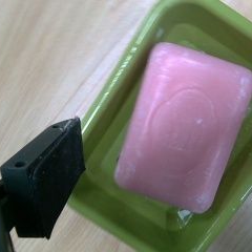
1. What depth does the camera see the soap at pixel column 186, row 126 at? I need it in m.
It's roughly 0.103 metres from the lens.
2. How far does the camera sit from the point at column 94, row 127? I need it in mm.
I'd estimate 121 millimetres.
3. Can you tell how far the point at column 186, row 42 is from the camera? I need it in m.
That's 0.129 metres.
